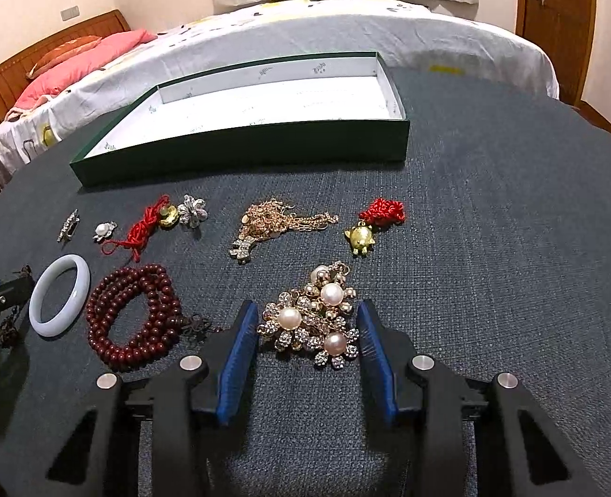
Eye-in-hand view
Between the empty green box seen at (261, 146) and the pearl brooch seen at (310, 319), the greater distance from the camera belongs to the empty green box.
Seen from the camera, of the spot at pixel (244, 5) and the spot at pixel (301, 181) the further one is the spot at pixel (244, 5).
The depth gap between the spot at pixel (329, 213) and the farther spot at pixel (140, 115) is 15.8cm.
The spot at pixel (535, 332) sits 10.6cm from the camera.
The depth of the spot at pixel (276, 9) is 92.2cm.
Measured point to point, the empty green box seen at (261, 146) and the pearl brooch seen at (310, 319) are 13.4cm apart.
